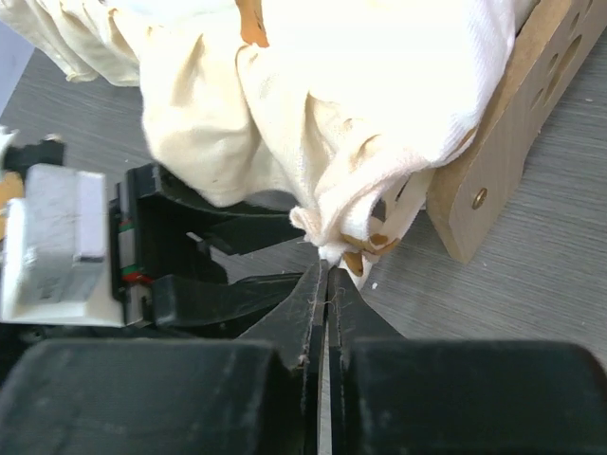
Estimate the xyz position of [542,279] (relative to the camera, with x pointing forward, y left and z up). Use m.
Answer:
(0.262, -0.160, -0.035)

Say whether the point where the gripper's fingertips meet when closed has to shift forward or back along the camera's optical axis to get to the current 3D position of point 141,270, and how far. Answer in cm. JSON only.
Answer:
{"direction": "forward", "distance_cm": 4.5}

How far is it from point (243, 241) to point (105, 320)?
0.346 feet

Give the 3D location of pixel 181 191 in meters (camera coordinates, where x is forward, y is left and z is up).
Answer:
(0.228, 0.066, 0.020)

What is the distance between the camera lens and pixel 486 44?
13.7cm

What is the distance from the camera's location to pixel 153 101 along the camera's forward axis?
0.232m

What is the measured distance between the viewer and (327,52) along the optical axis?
0.168m

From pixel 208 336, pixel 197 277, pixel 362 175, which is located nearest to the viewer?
pixel 362 175

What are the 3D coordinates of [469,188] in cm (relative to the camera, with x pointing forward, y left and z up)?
(17.9, -7.5, 1.8)

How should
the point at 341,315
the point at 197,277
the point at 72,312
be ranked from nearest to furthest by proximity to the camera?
the point at 341,315 → the point at 72,312 → the point at 197,277

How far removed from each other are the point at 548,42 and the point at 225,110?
0.155 meters

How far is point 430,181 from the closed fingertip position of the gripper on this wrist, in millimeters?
63

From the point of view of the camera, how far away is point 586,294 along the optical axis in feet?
0.818

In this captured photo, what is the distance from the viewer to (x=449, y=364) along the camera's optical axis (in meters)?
0.033

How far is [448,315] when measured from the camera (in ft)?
0.927

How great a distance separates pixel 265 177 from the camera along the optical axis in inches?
9.75

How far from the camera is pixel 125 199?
211mm

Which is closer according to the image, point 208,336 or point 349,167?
point 349,167

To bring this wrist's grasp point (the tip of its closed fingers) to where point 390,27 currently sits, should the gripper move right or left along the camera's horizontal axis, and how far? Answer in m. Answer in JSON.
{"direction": "right", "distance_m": 0.023}

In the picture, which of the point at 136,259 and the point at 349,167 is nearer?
the point at 349,167

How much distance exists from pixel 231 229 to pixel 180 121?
7.0cm

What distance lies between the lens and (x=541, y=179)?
0.910 feet

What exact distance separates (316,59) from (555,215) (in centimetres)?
20.3

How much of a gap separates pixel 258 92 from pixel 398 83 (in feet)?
0.245

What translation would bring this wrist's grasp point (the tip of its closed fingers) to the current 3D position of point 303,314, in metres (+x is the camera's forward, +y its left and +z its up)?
(-0.052, 0.008, -0.003)

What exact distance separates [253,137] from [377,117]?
0.306 ft
